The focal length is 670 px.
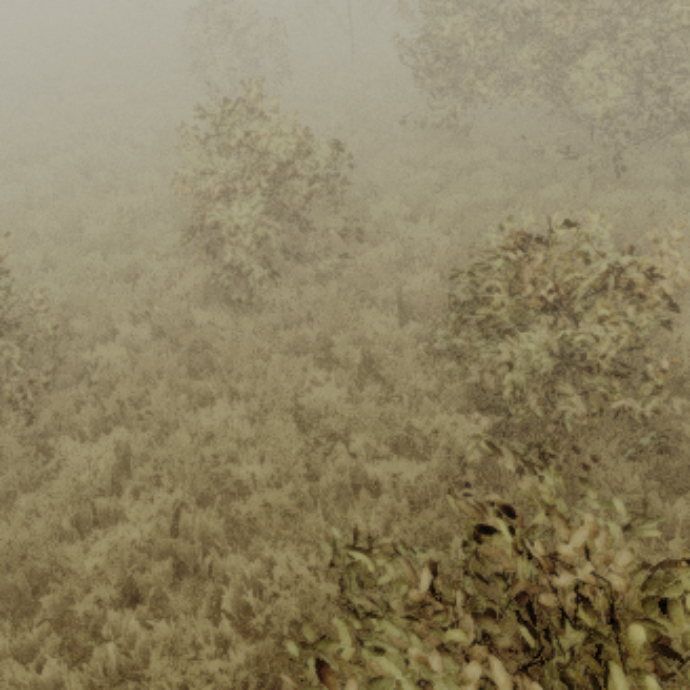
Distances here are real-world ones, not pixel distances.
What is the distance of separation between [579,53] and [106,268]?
7.88 m

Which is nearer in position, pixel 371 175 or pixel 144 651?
pixel 144 651

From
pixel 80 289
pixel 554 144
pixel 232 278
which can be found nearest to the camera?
pixel 80 289

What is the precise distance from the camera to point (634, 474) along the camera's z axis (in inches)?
249

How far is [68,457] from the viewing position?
6.19 metres

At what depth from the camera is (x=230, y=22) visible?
15.9m

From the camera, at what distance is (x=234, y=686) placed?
498 centimetres

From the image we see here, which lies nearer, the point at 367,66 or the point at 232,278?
the point at 232,278

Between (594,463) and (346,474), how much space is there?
192 cm

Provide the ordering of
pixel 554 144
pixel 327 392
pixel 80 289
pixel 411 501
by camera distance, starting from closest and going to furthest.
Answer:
pixel 411 501 → pixel 327 392 → pixel 80 289 → pixel 554 144

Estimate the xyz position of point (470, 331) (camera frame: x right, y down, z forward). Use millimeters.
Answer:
(1035, -165, 6225)

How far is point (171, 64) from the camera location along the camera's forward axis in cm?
2089

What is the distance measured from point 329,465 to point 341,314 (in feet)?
7.12

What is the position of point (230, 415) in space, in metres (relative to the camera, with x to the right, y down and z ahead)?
(-1.19, 0.68, 6.89)

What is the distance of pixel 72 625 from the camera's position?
5404 millimetres

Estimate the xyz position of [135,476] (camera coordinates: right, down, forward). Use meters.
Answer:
(-1.93, 1.18, 6.20)

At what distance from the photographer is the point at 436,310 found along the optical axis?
8144 mm

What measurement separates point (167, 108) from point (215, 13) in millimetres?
3154

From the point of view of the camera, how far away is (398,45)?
543 inches

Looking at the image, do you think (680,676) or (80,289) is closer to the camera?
(680,676)

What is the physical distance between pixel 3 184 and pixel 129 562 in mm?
9787

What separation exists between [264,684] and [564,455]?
2.77 meters
